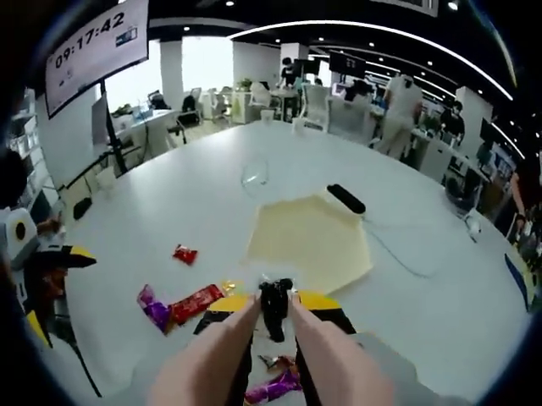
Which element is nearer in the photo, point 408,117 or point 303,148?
point 303,148

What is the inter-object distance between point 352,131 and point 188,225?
161.7cm

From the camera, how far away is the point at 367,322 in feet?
0.669

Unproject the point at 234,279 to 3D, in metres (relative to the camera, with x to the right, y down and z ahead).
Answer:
(-0.063, 0.110, 0.259)

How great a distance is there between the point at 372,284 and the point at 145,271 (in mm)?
398

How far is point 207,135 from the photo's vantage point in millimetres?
3073

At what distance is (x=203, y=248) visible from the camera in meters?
0.300

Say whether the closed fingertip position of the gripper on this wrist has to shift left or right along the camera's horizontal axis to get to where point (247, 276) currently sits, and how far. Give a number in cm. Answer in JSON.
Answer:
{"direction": "left", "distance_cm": 5.3}

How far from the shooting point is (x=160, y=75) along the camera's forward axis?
2.776 m

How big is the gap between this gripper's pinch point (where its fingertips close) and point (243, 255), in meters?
0.180

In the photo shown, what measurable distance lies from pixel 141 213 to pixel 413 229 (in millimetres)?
682

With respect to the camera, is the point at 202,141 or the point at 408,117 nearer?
the point at 202,141

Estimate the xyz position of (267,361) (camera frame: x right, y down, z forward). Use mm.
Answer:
(-9, 191, 164)

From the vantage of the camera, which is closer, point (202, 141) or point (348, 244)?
point (348, 244)

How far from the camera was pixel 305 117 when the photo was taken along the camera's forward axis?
6.768 ft

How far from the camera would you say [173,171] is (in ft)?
1.673

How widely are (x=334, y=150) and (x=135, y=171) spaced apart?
79.2cm

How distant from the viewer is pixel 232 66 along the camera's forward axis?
394.8 cm

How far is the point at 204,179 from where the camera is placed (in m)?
0.471

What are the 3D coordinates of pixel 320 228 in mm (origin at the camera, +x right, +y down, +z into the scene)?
(90, 38, 341)

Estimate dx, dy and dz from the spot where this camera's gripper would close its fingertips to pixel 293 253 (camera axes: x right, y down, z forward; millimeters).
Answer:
(21, 20, 172)

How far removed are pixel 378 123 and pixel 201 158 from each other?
6.414 feet

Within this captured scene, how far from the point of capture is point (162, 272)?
0.823 ft

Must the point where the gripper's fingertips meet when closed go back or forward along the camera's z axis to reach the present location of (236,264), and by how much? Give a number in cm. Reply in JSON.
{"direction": "forward", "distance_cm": 15.4}

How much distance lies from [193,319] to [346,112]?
1.735 metres

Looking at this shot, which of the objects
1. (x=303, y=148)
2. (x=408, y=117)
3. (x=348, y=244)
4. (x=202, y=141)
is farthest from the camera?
(x=408, y=117)

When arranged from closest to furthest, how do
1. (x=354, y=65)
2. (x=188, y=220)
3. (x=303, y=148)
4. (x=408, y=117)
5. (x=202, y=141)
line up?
(x=188, y=220), (x=303, y=148), (x=202, y=141), (x=408, y=117), (x=354, y=65)
